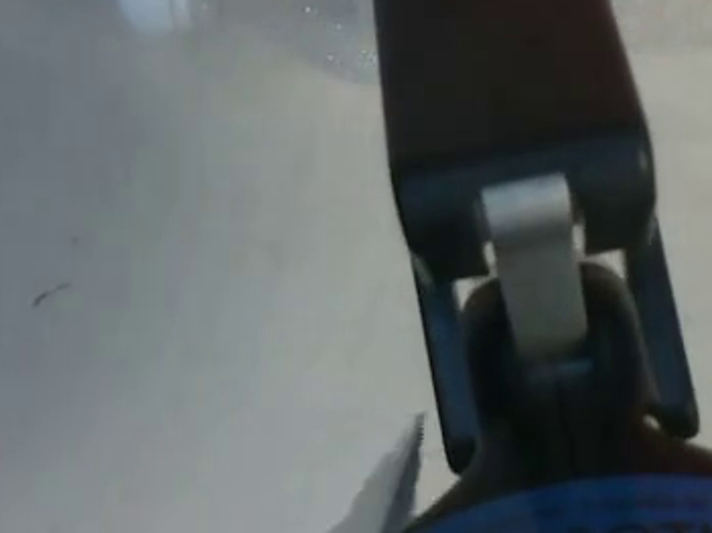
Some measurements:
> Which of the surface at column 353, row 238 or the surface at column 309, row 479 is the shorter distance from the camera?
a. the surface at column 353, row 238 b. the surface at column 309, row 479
a
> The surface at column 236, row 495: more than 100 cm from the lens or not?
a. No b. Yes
a
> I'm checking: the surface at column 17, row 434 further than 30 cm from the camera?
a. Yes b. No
a
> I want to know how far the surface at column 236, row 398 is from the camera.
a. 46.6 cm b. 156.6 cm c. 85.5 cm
a
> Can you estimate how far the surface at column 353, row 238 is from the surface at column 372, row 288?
2.5 cm
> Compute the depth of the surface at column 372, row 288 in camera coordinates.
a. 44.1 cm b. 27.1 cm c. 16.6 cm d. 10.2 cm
a
